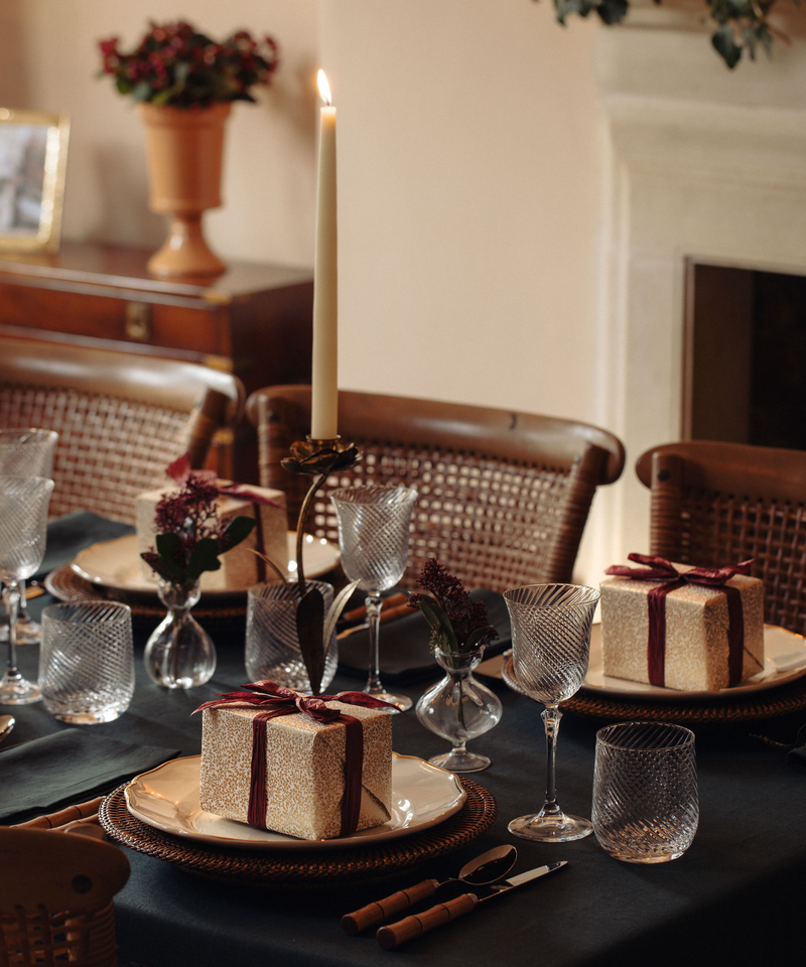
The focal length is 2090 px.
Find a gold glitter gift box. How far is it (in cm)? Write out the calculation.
Pixel: (296, 770)
Endpoints: (202, 764), (391, 776)
Size in pixels = √((391 − 202)² + (776 − 764)²) = 189 px
Real size ≈ 15.1 cm
Depth = focal length × real size ÷ size in pixels = 2090 × 15.1 ÷ 189 = 167.0 cm
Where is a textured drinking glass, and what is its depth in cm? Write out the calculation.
Pixel: (550, 681)
Endpoints: (550, 584), (550, 840)
Size in pixels = 840 − 584 = 256 px
Real size ≈ 21.6 cm
Depth = focal length × real size ÷ size in pixels = 2090 × 21.6 ÷ 256 = 176.3 cm
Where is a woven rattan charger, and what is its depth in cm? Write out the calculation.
Pixel: (307, 863)
Endpoints: (114, 839), (492, 824)
Size in pixels = √((492 − 114)² + (839 − 824)²) = 378 px
Real size ≈ 29.7 cm
Depth = focal length × real size ÷ size in pixels = 2090 × 29.7 ÷ 378 = 164.2 cm
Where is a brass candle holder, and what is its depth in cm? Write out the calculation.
Pixel: (311, 597)
Endpoints: (311, 690), (319, 440)
Size in pixels = √((319 − 311)² + (690 − 440)²) = 250 px
Real size ≈ 20.8 cm
Depth = focal length × real size ÷ size in pixels = 2090 × 20.8 ÷ 250 = 173.9 cm
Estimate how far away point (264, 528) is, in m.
2.298
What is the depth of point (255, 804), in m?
1.682
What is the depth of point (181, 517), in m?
2.075
